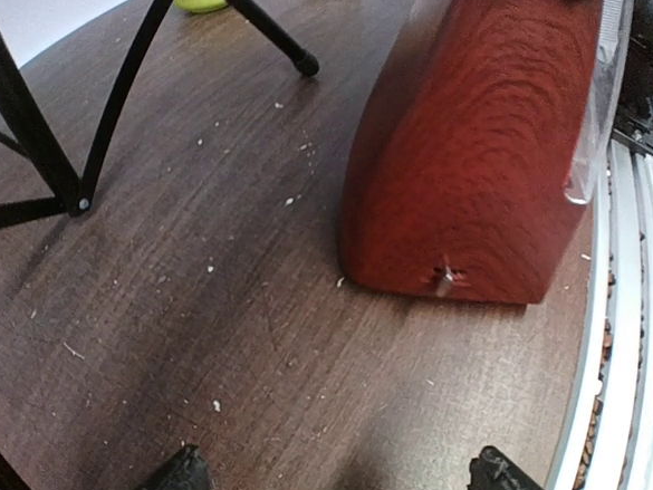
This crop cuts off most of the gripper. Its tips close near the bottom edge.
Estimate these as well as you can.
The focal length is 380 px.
Prompt: Is the tripod leg at (305, 60) left or right of the gripper, and by how much, in millimeters?
Response: left 28

Prompt: please estimate depth for the tripod leg at (305, 60)
Give it in millimeters. Digits only.
Response: 270

Prompt: In the robot's wrist image, does the tool tip move up or down to aim at the tripod leg at (305, 60)?
Response: up

